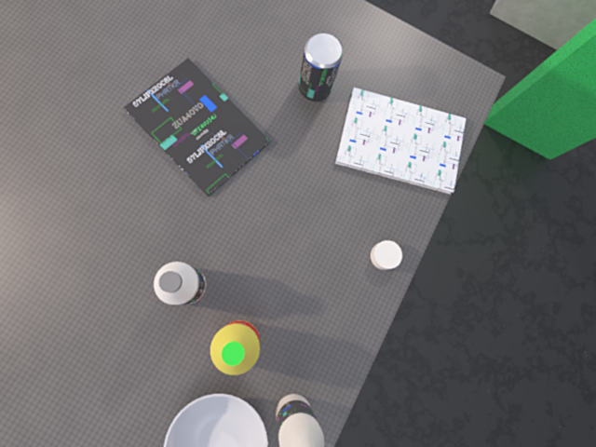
Depth reading at the cylinder at (x=386, y=255) (m)?
=> I'd say 0.698 metres.
Say whether the bottle at (x=236, y=347) sits closer to the lens than point (x=590, y=352) does. Answer yes or no.
=> Yes
Which sits further from the lens, the book at (x=197, y=126) or point (x=232, y=331)?
=> The book at (x=197, y=126) is deeper.
How far away from the viewer does the can at (x=319, y=66) sit (m)?
=> About 0.655 metres.
